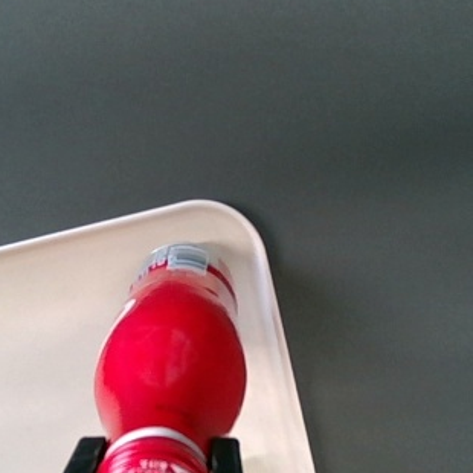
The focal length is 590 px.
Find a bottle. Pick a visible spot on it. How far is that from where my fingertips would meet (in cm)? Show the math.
Where the fingertips would meet: pixel (150, 471), depth: about 15.5 cm
Bottle: pixel (171, 374), depth: about 15.7 cm
Ahead = object depth - fingertip depth = 15.7 - 15.5 = 0.2 cm
Right of the fingertips: about 0.6 cm
Down from the fingertips: about -2.5 cm
Distance = sqrt(ahead^2 + right^2 + down^2) = sqrt(0.2^2 + 0.6^2 + (-2.5)^2) = 2.6 cm
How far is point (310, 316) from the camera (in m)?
0.315
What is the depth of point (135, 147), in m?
0.317
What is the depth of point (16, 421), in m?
0.332
